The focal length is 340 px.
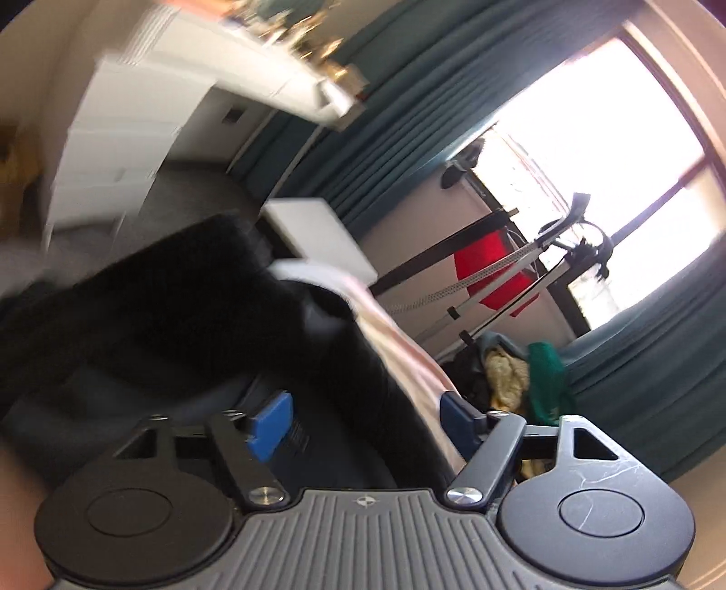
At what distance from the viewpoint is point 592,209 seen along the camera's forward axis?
145.4 cm

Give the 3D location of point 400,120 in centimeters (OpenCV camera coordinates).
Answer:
(18.7, -102.4, 154.4)

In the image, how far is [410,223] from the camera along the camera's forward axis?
68.18 inches

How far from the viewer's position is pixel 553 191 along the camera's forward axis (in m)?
1.511

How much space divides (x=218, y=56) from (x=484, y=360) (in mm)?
1518

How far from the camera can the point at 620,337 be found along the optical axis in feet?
4.380

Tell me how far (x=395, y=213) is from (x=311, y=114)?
69.5 centimetres

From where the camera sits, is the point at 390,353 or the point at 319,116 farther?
the point at 319,116

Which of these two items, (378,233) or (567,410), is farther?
(378,233)

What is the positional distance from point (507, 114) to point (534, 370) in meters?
1.321

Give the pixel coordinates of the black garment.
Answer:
(150, 309)

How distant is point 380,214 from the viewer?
5.552 feet

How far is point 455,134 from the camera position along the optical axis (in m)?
1.431

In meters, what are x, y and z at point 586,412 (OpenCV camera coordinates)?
(1.175, 0.492, 1.487)

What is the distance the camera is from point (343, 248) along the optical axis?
4.035 feet

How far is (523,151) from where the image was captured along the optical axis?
1506 millimetres

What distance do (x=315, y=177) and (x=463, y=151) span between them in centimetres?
80.9
